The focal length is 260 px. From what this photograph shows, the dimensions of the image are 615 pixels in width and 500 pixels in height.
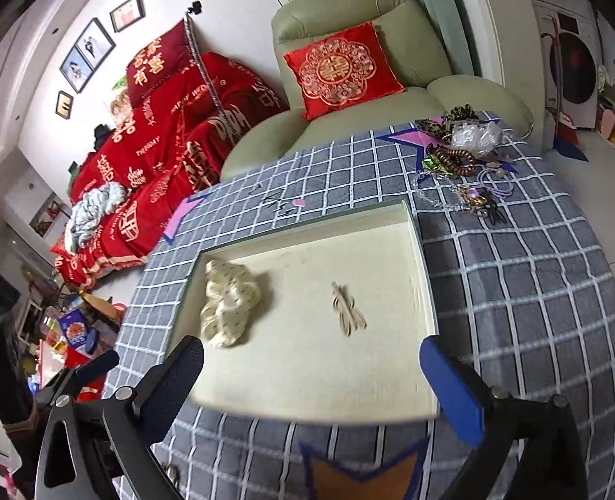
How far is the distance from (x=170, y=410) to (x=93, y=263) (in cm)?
233.4

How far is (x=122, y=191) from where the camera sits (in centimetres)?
161.1

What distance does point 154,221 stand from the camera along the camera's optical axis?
1.221m

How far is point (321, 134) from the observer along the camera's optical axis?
0.782 m

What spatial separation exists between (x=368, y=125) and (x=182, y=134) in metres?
0.806

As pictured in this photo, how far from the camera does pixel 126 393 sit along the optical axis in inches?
2.32

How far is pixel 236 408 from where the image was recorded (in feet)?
0.708

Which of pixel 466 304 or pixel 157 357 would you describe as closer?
pixel 466 304

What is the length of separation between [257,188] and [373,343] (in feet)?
1.211

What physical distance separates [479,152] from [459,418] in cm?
33.1

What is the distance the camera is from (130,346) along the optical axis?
352 mm

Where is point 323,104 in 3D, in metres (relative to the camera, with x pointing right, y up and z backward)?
(0.060, 0.565, -0.877)

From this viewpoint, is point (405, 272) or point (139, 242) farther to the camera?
point (139, 242)

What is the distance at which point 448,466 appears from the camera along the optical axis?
0.378 ft

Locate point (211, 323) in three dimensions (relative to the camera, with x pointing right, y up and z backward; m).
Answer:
(-0.111, -0.084, -0.273)

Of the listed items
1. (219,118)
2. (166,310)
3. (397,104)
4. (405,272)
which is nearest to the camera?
(405,272)

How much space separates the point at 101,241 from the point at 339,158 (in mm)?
1872

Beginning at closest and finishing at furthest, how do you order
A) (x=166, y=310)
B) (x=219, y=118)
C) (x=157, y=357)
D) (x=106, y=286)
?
(x=157, y=357) < (x=166, y=310) < (x=219, y=118) < (x=106, y=286)

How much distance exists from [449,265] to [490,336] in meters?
0.082

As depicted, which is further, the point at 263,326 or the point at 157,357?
the point at 157,357

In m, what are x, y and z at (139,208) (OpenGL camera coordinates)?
(-0.962, 0.252, -1.233)

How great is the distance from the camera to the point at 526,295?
16.6cm

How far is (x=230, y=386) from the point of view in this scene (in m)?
0.234
